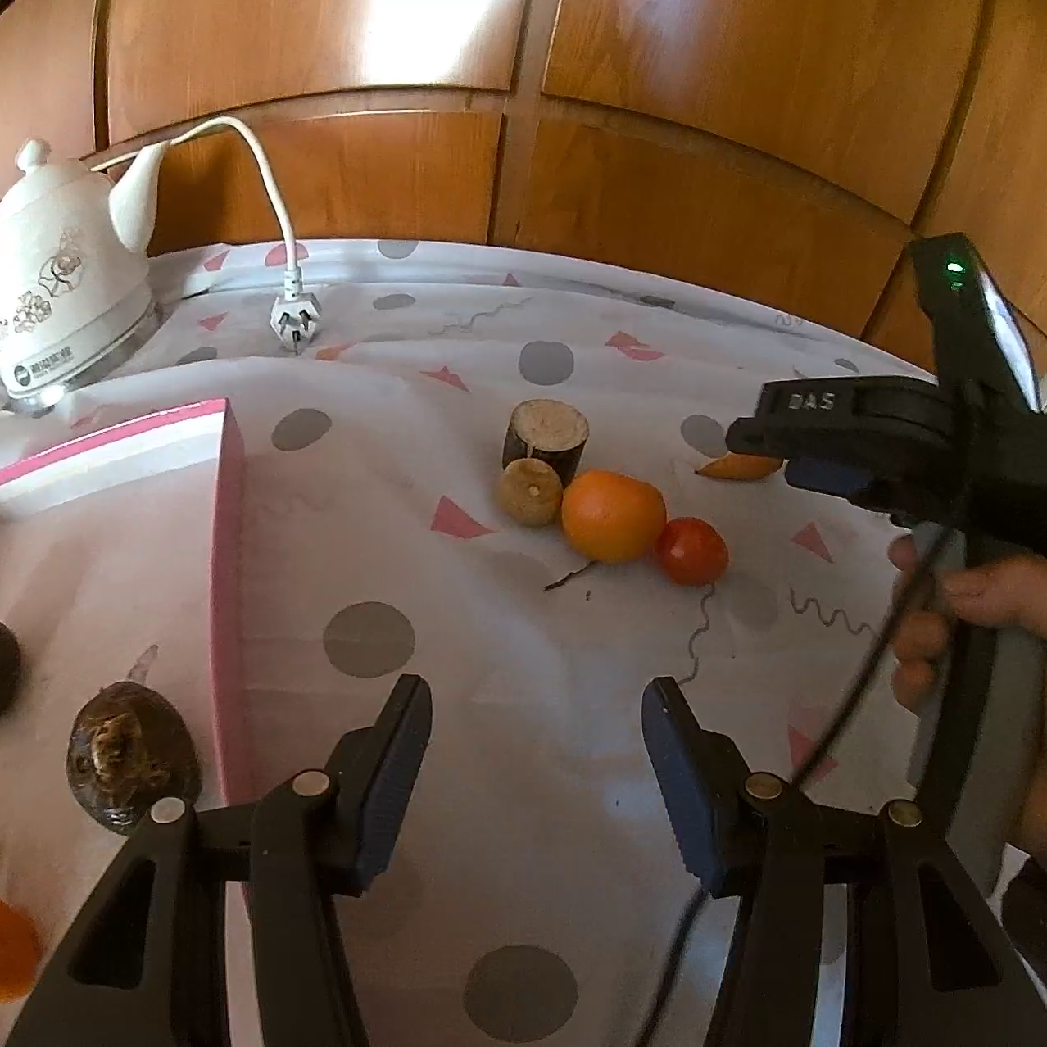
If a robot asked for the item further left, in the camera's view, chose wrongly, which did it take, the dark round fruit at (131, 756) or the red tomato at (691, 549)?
the red tomato
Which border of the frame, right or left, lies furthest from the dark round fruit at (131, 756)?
right
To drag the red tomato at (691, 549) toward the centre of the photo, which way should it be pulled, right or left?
left
